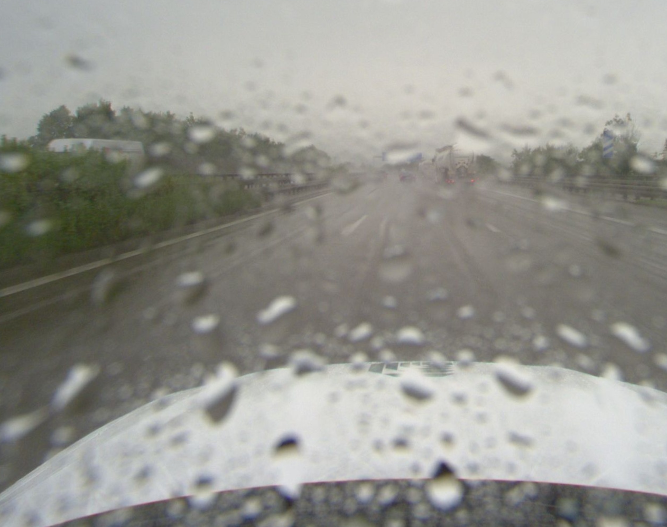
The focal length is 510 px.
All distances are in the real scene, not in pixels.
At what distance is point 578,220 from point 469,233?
13.4 m

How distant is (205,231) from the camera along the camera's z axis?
14.1 m

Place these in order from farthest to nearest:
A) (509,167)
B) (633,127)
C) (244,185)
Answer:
(509,167) > (633,127) > (244,185)

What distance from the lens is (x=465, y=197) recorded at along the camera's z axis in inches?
1579

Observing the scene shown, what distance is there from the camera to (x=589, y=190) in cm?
2703

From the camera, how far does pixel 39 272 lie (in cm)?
954

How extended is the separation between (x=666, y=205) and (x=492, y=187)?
22.5 meters

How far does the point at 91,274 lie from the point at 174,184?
550cm

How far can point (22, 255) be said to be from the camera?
9408 millimetres

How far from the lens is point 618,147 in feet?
85.0

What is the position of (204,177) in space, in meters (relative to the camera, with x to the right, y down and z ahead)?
(-4.83, -3.41, 20.45)

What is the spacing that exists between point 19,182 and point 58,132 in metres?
46.4

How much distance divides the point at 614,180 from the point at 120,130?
4544 centimetres

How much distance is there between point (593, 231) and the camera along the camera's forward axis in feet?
89.0

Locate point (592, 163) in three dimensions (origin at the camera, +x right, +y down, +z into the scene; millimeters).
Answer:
(14662, -5500, 26617)

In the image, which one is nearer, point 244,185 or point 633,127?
point 244,185

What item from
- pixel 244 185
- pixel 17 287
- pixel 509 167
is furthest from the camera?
pixel 509 167

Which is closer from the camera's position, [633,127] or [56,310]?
[56,310]

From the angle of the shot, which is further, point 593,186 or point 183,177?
point 593,186

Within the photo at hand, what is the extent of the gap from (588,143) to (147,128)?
47903 mm

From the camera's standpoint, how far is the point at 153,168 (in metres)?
14.5

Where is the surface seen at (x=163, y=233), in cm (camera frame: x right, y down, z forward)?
(-389, -81, 1285)

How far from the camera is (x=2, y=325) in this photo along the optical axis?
30.6 ft
